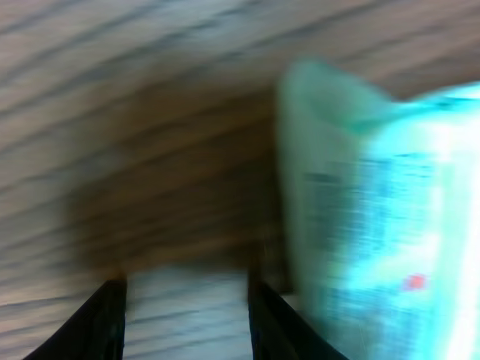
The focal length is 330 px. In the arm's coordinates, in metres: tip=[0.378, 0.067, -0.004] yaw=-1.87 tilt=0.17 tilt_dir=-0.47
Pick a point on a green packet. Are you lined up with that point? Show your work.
Green packet: at (400, 174)
Spot straight below the gripper: (195, 290)
Error right in the picture ≈ 0.056 m
Error up in the picture ≈ 0.037 m
Picture right, in the arm's axes = (cos(yaw), sin(yaw)) = (cos(-1.87), sin(-1.87)) = (-0.295, -0.956)
Picture up, in the arm's axes = (-sin(yaw), cos(yaw)) = (0.956, -0.295)
Move = error right * picture right + error up * picture up = 0.056 * (-0.295, -0.956) + 0.037 * (0.956, -0.295) = (0.019, -0.064) m
New position = tip + move = (0.378, 0.067) + (0.019, -0.064) = (0.397, 0.003) m
Length of the move = sqrt(0.019^2 + (-0.064)^2) = 0.067 m
Lined up (within 0.02 m)? 0.067 >= 0.02, so no
